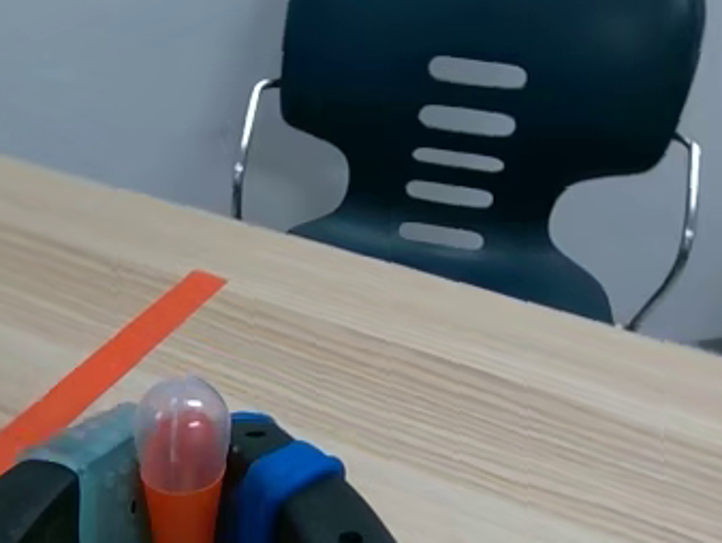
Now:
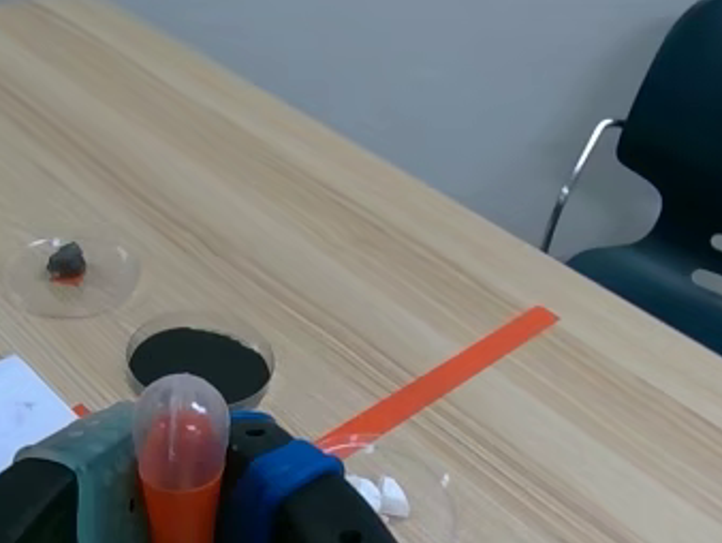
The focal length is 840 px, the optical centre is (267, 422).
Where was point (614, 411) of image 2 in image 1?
[326, 384]
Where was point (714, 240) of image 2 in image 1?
[409, 188]
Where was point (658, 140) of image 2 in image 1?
[319, 89]
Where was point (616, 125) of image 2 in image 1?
[272, 85]
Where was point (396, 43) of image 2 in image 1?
[5, 45]
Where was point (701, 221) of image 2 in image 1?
[390, 170]
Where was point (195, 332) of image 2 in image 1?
out of view
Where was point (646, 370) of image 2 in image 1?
[357, 319]
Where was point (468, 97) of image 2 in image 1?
[108, 91]
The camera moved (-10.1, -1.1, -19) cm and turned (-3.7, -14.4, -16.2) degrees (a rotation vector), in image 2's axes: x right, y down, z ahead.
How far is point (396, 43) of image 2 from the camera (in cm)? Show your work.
Same point in image 1: (5, 45)
Lens distortion: small
Corrected for the turn = (5, 45) rotated by (3.7, 14.4, 16.2) degrees = (338, -39)
Shift in y = -39 − 43 = -82 px
Pixels from centre = -39 − 422 = -461 px
Depth = (focal length × move down − pixels from centre × move ahead) / shift = (840 × (-1.1) − (-461) × (-19)) / (-82) = (-924 − 8759) / (-82) = -9683 / (-82) = 118.1 cm
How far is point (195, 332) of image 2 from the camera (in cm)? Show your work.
Same point in image 1: out of view, so can't triangulate
Depth by eye ≈ 53.1 cm
